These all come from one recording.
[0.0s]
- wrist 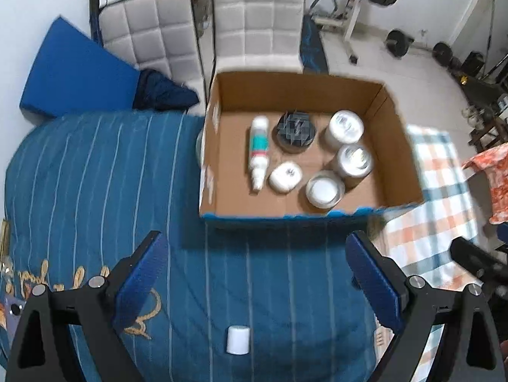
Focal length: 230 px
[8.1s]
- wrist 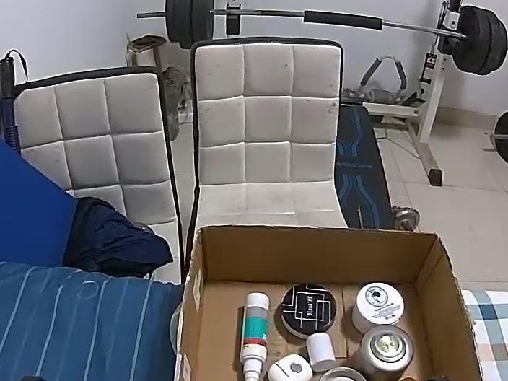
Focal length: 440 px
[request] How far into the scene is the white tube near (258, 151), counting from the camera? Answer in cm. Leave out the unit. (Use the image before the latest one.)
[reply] 40
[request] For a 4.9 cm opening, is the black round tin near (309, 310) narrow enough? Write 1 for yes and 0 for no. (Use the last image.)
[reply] 0
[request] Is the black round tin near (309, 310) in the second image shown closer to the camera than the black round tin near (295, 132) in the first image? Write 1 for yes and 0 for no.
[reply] 0
